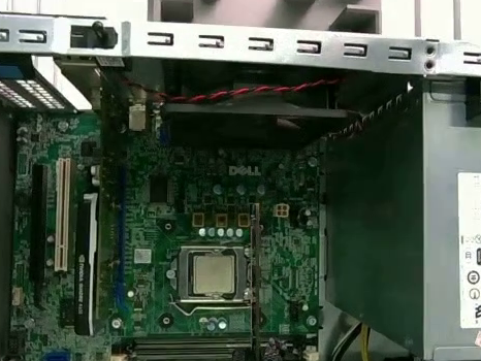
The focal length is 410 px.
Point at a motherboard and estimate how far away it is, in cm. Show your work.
Position in the image: (136, 256)
Endpoints: (14, 260), (320, 276)
Span in the image = sqrt((320 - 14)^2 + (276 - 260)^2) = 306 px
Real span: about 24.4 cm
Depth = focal length * real span / span in the image = 410 * 24.4 / 306 = 32.7 cm
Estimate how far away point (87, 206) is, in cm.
25.6
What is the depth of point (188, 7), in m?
0.316
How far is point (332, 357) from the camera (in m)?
0.334
